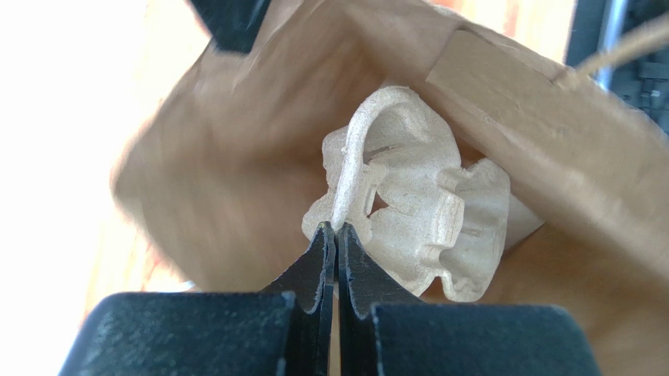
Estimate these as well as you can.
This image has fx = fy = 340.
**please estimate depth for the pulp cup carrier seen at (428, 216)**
It's about 17.2 cm away.

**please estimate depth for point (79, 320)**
It's about 63.2 cm away.

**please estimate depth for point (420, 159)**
It's about 17.1 cm away.

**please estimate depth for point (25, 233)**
It's about 52.5 cm away.

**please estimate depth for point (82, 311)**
It's about 63.2 cm away.

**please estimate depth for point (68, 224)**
It's about 58.3 cm away.

